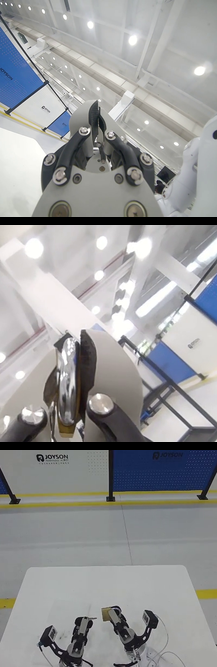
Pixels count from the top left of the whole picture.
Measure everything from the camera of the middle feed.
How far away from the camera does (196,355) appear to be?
391.6cm

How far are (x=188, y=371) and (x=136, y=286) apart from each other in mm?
2034

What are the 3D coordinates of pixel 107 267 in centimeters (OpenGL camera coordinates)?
(-3.7, 127.8, -480.0)

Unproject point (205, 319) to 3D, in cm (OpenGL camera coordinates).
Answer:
(122.0, 17.8, -325.1)

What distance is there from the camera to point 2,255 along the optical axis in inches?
90.60

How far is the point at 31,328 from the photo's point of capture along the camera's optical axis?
438.0 centimetres

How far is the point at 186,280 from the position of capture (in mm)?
4832

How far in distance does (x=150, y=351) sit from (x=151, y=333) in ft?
2.885

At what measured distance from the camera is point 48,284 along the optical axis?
2.697 meters

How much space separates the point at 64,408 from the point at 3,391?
18.495 ft

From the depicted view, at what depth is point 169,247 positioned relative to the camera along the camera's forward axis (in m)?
5.031

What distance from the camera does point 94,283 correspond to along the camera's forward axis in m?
4.811

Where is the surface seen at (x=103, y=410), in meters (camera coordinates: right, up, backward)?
(-0.002, -0.028, -0.086)

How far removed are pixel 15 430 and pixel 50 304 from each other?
266.0 centimetres

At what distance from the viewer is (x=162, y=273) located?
5.160 meters

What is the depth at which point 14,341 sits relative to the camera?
428.1cm
